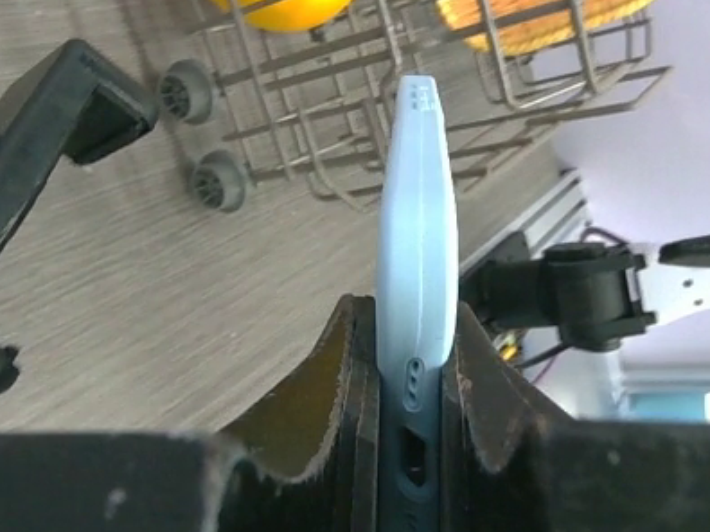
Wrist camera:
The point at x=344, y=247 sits 508 millimetres from the camera.
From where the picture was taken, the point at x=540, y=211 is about 777 millimetres away.
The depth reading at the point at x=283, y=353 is 453 millimetres.
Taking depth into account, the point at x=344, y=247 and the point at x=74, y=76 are 364 millimetres apart.
